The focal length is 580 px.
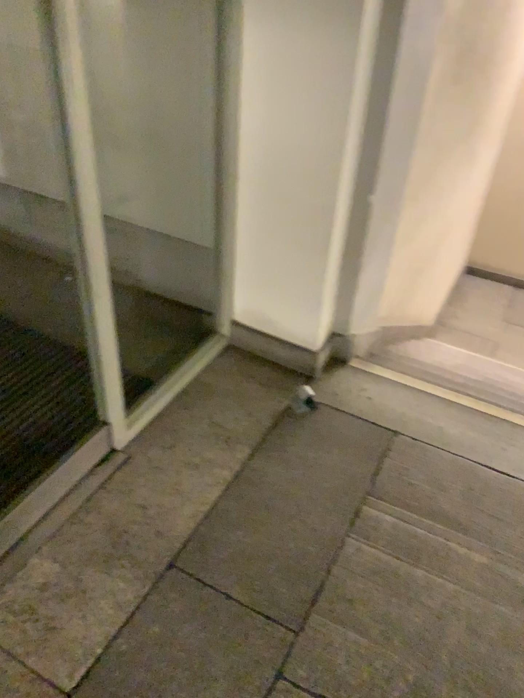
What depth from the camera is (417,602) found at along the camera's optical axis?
1.43 m

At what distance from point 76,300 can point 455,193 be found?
7.42 ft

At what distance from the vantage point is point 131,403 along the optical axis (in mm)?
1873

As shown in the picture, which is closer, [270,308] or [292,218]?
[292,218]

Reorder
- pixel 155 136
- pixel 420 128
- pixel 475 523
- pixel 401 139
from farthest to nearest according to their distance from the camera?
pixel 155 136, pixel 420 128, pixel 401 139, pixel 475 523

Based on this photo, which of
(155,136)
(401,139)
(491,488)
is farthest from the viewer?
(155,136)

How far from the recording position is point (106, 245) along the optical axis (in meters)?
2.56

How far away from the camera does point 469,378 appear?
8.35 ft

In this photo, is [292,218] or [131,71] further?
[131,71]

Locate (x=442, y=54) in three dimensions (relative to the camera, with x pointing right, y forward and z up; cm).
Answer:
(58, 188, 93)

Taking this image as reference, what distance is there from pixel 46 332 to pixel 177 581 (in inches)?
48.0

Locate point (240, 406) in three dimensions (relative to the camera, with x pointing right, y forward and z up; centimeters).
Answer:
(-7, 197, -22)

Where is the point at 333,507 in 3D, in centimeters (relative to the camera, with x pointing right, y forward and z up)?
(20, 165, -47)

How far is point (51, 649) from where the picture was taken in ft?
4.25

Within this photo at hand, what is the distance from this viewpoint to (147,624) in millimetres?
1348

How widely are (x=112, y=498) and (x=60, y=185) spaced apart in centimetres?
153

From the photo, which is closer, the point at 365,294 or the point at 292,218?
the point at 292,218

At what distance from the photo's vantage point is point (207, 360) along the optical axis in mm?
2154

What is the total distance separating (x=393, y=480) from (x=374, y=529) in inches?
7.7

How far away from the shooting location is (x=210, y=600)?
140cm

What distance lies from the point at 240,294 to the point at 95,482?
2.79 ft

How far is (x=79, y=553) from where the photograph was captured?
1484 mm

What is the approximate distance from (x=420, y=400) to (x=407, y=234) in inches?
38.6
